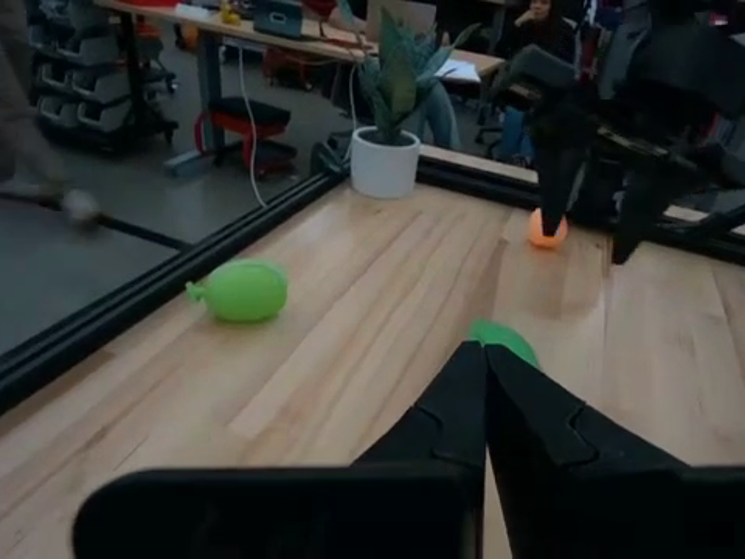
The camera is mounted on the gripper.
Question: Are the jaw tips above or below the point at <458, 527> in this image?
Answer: above

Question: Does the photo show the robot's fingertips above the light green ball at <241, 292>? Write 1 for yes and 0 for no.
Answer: 0

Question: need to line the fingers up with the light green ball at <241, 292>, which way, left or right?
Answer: left

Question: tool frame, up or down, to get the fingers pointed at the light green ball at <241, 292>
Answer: down

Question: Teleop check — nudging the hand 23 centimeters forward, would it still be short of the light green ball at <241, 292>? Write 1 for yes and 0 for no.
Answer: 1

